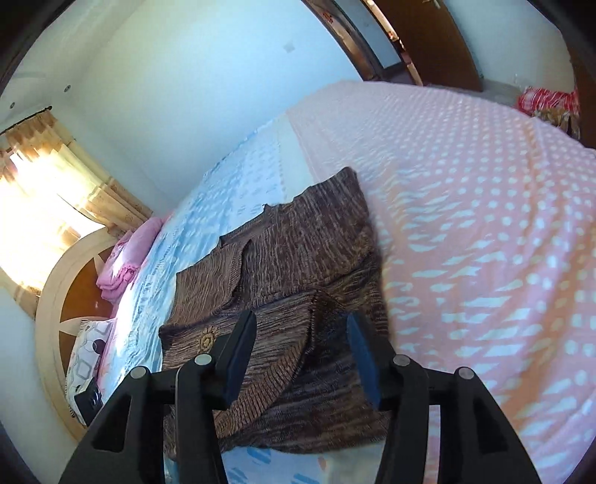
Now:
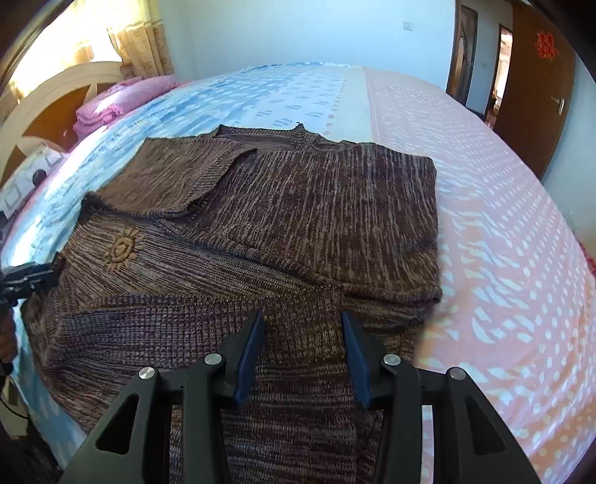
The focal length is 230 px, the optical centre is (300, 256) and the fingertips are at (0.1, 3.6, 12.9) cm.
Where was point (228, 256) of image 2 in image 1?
[267, 305]
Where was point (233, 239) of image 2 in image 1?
[265, 295]
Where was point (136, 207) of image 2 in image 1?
[201, 316]
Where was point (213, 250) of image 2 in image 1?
[258, 307]
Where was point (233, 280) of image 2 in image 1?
[275, 314]
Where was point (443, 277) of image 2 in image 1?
[381, 235]
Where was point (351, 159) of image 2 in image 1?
[302, 208]
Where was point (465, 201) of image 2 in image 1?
[384, 174]
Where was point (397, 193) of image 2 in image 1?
[335, 208]
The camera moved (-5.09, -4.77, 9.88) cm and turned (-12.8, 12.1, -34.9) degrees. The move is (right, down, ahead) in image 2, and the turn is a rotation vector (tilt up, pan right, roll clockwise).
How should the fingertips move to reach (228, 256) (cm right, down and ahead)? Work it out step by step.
In image 1: (267, 305)
Lens distortion: small
Without the rotation = (267, 305) rotated by (12.8, -12.1, 34.9) degrees = (210, 213)
Disparity in y = 213 - 256 = -43 px
Pixels from centre = 213 - 256 = -43 px
Depth = (focal length * move down - pixels from centre * move ahead) / disparity = (230 * (-4.77) - (-43) * 9.88) / (-43) = (-1097.1 - (-424.84)) / (-43) = -672.26 / (-43) = 15.6 cm
Right of the camera ≈ -5.1 cm
Down from the camera ≈ 0.0 cm
From the fingertips = (right, down, depth) - fingertips = (-5.1, 0.0, 15.6) - (0.1, 3.6, 12.9) = (-5.2, -3.6, 2.7) cm
Between the fingers? no
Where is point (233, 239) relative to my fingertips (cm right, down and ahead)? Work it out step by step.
In image 1: (265, 295)
Lens distortion: small
Without the rotation = (265, 295) rotated by (12.8, -12.1, 34.9) degrees = (214, 203)
Disparity in y = 203 - 239 = -36 px
Pixels from centre = 203 - 256 = -53 px
Depth = (focal length * move down - pixels from centre * move ahead) / disparity = (230 * (-4.77) - (-53) * 9.88) / (-36) = (-1097.1 - (-523.64)) / (-36) = -573.46 / (-36) = 15.9 cm
Right of the camera = (x - centre x) * depth / focal length = (233 - 300) * 15.9 / 230 = -4.6 cm
Down from the camera = (y - centre y) * depth / focal length = (239 - 256) * 15.9 / 230 = -1.2 cm
From the fingertips = (right, down, depth) - fingertips = (-4.6, -1.2, 15.9) - (0.1, 3.6, 12.9) = (-4.7, -4.8, 3.0) cm
Between the fingers? no
